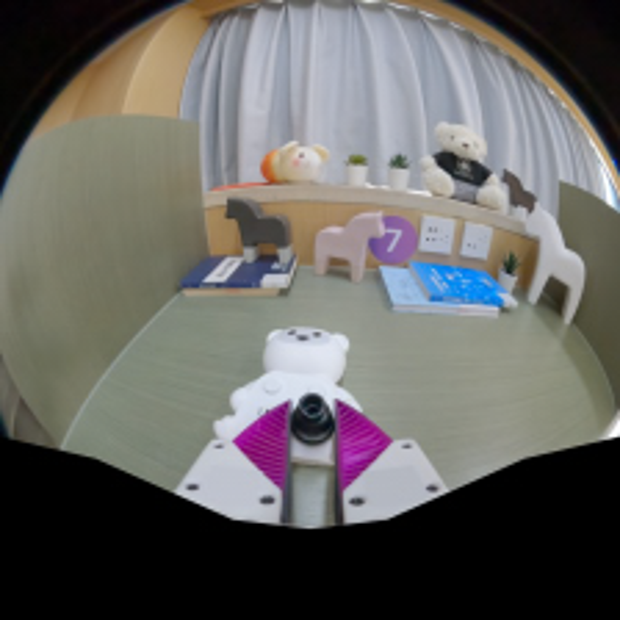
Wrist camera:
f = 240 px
<question>quick check: the spot at x=278, y=203 or the spot at x=214, y=308 closer to cam? Return JSON.</question>
<answer>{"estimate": "spot at x=214, y=308"}</answer>
<question>Measure the spot at x=247, y=363 to the spot at x=214, y=308, straight line. Give it in centimeters. No need to be exact. Return JSON.</question>
<answer>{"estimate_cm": 17}</answer>
<question>Is the spot at x=469, y=264 nearer than 100 cm to the camera or not? Return JSON.</question>
<answer>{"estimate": true}</answer>
